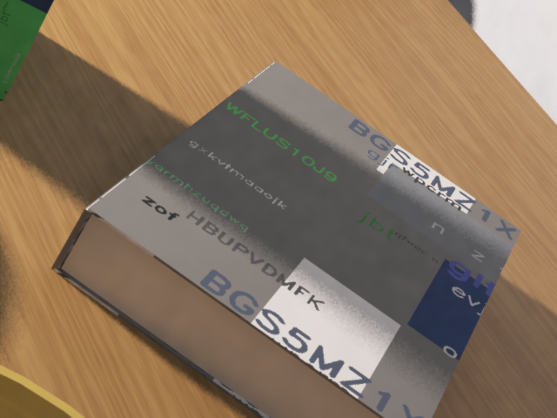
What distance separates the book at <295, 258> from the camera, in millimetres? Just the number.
500
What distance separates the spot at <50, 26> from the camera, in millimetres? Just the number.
605
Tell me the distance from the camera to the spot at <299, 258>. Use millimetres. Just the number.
501
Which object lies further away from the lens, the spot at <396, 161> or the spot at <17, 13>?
spot at <396, 161>
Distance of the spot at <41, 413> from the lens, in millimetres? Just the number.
354
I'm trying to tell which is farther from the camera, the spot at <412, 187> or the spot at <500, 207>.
spot at <500, 207>
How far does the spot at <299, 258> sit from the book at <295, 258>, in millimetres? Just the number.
2
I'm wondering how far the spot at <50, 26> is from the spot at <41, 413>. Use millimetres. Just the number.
283
